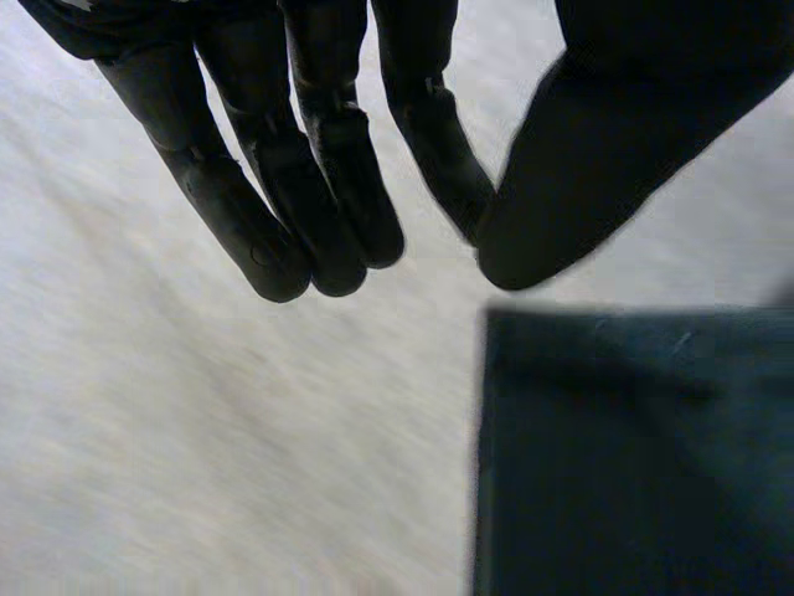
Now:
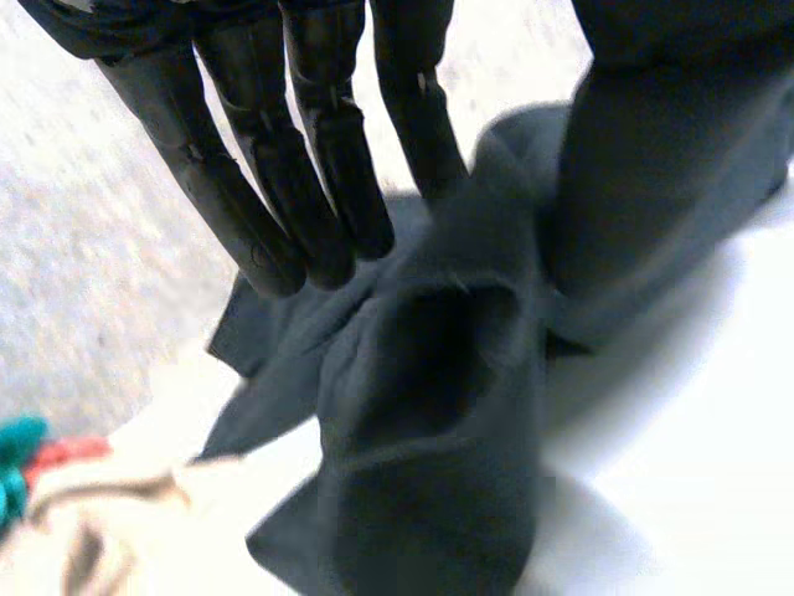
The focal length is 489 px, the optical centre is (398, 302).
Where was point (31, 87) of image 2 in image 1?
[147, 493]
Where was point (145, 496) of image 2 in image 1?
out of view
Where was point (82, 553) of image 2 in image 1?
out of view
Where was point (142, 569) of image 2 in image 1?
out of view
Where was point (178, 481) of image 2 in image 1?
out of view
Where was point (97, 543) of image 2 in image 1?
out of view
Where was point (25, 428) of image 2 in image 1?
out of view
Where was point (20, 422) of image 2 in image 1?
out of view
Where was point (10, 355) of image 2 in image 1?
out of view
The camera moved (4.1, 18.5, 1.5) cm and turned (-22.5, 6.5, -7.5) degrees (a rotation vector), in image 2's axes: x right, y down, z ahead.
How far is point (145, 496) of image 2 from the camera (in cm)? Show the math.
In image 1: out of view, so can't triangulate
Estimated depth ≈ 31.5 cm
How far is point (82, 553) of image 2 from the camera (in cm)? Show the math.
In image 1: out of view, so can't triangulate
Estimated depth ≈ 27.3 cm
